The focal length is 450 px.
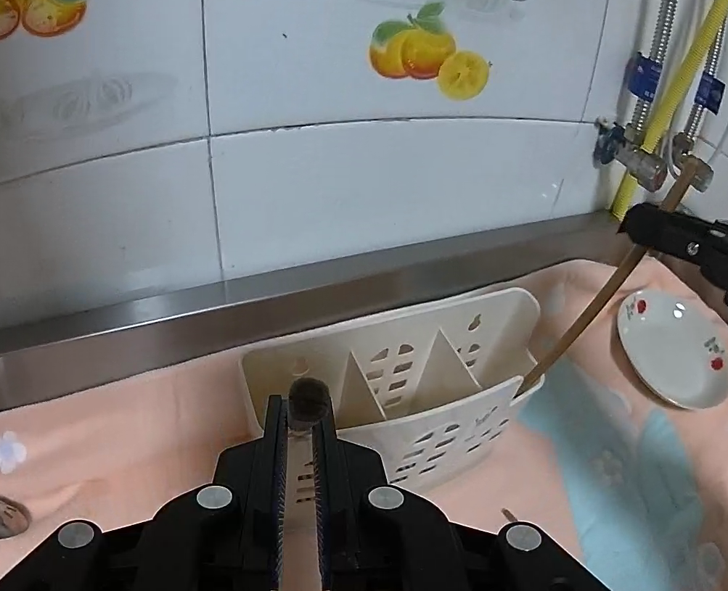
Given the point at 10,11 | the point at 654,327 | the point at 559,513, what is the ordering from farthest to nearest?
1. the point at 654,327
2. the point at 559,513
3. the point at 10,11

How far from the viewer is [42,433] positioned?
0.877 ft

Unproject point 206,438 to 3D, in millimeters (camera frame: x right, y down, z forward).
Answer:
(-118, 110, 314)

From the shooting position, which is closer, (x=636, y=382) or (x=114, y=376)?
(x=114, y=376)

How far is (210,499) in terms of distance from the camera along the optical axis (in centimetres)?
7.0

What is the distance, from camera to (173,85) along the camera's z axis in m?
0.21

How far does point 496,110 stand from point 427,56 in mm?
81

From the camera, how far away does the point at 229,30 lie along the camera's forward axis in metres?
0.20

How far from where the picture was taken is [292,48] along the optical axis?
0.22 meters

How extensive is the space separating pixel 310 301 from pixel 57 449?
23.1 centimetres

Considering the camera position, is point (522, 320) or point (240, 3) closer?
point (240, 3)

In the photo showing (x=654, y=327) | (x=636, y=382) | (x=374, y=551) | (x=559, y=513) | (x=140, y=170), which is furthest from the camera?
(x=654, y=327)

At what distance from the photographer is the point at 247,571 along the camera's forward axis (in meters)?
0.06

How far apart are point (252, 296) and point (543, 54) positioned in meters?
0.29

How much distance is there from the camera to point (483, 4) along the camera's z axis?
0.25m

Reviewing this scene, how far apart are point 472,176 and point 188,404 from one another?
0.926 ft

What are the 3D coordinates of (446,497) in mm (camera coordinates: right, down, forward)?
(69, 156, 322)

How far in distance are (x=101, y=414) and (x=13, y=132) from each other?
209mm

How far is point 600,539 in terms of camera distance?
298 millimetres

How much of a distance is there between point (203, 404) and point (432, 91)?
274 mm

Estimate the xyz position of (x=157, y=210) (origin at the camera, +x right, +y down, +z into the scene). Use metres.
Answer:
(-0.125, -0.053, 0.250)

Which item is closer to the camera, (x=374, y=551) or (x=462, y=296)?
(x=374, y=551)

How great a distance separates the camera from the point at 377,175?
30.8 cm
